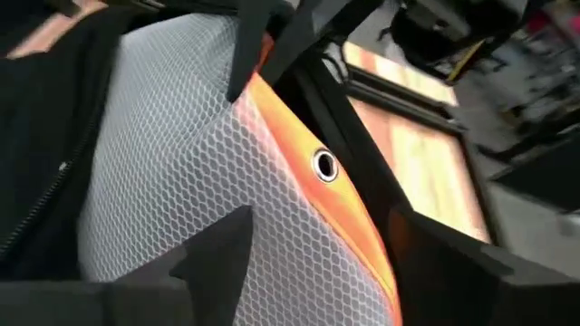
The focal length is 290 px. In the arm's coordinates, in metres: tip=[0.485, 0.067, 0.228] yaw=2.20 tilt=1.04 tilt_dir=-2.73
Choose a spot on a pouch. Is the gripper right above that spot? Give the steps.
Pouch: pixel (271, 208)
Where the gripper would land: (318, 214)
Offset right in the image: about -0.017 m
Offset up in the image: about 0.000 m
Image right, in the arm's axes = (cos(yaw), sin(yaw)) = (cos(2.20), sin(2.20)) = (-0.589, 0.808)
Image up, in the arm's axes = (-sin(yaw), cos(yaw)) = (-0.808, -0.589)
Move = offset right * image right + offset up * image up = -0.017 * (-0.589, 0.808) + 0.000 * (-0.808, -0.589) = (0.010, -0.014) m
New position = tip + move = (0.485, 0.067) + (0.010, -0.014) = (0.495, 0.053) m
Length of the move = sqrt(0.010^2 + (-0.014)^2) = 0.017 m
Lined up (within 0.02 m)? 0.017 < 0.02, so yes
